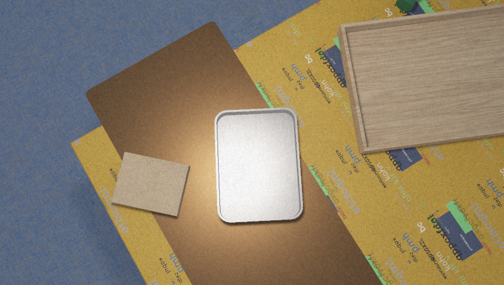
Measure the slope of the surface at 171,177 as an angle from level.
0 deg
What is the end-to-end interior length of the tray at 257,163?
17.6 centimetres
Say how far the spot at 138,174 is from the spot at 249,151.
18.6 centimetres
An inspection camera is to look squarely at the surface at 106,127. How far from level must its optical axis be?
89 deg
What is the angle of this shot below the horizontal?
79 deg
